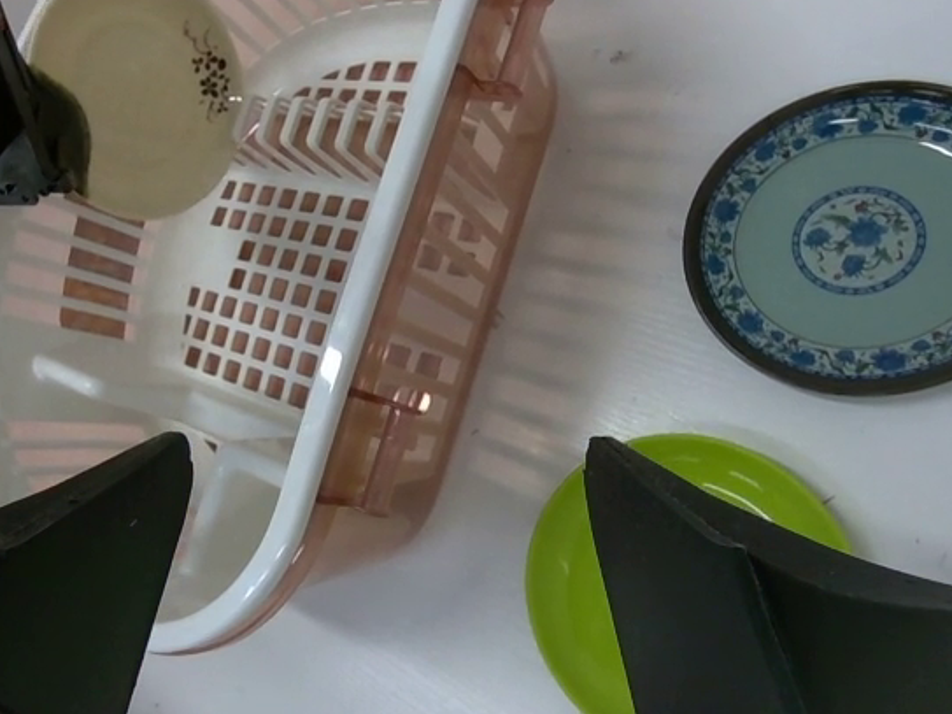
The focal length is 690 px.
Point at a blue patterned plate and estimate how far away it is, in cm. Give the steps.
Position in the image: (823, 230)
Edges: (820, 93), (820, 390)
Size in pixels = 390 - 93 = 297 px
Real size ≈ 14.6 cm
Distance from the camera = focal length · real size / size in pixels = 690 · 14.6 / 297 = 33.9 cm
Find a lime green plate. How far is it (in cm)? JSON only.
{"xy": [568, 611], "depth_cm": 35.1}
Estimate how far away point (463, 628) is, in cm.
38.6
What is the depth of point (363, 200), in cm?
46.7
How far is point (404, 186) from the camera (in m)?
0.26
